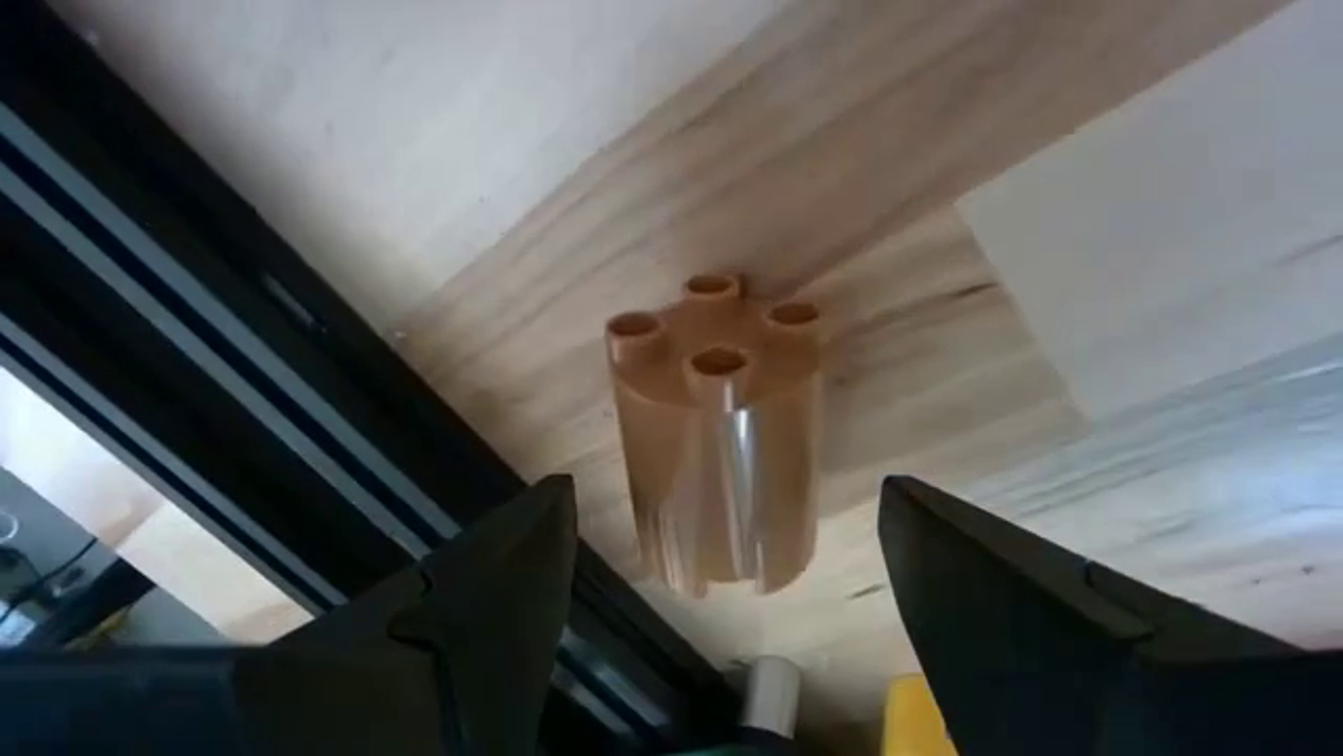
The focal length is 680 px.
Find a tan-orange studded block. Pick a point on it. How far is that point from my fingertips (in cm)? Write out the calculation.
Where the fingertips would meet: at (739, 503), depth ≈ 11.0 cm
Tan-orange studded block: at (714, 429), depth ≈ 9.2 cm
Ahead = object depth - fingertip depth = 9.2 - 11.0 = -1.8 cm
Right of the fingertips ≈ -0.5 cm
Down from the fingertips ≈ -1.3 cm
Distance = √(ahead² + right² + down²) = √((-1.8)² + (-0.5)² + (-1.3)²) = 2.3 cm
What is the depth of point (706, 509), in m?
0.099
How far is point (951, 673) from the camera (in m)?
0.084
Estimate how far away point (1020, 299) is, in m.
0.097
